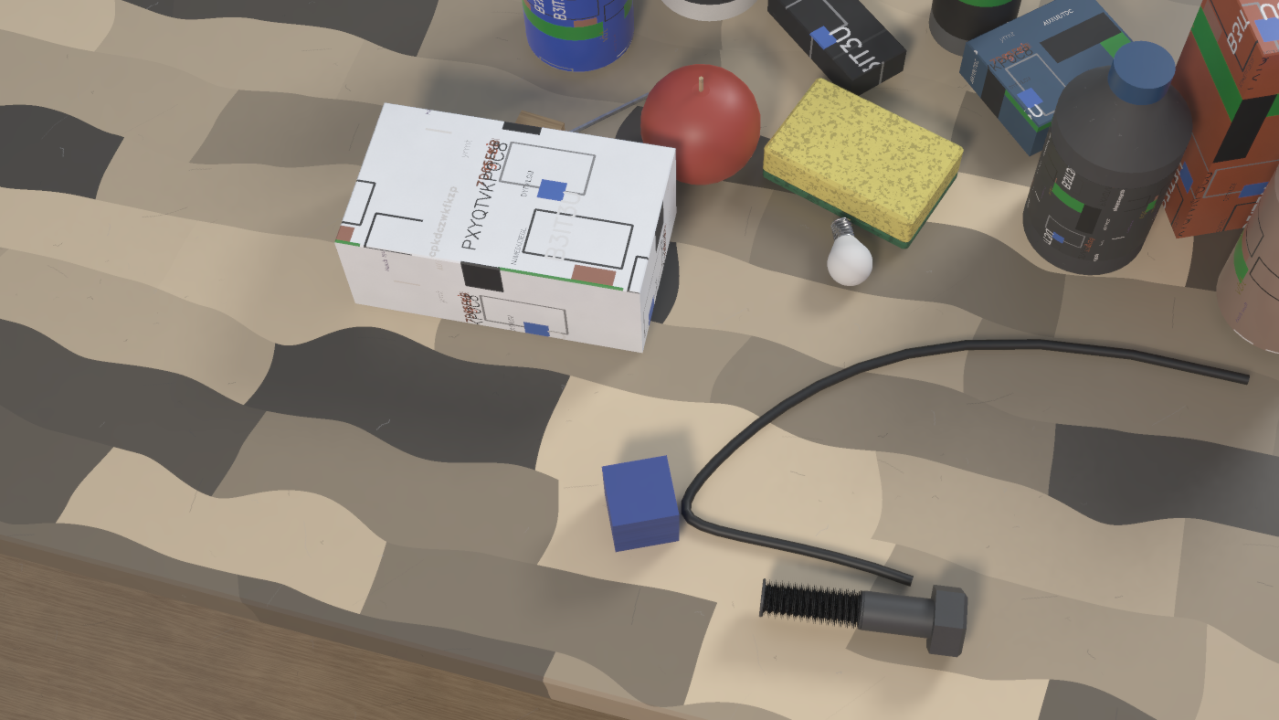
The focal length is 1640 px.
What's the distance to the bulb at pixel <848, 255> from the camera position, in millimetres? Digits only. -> 898
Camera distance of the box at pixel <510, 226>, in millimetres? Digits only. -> 865
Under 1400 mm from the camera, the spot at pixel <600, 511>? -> Yes
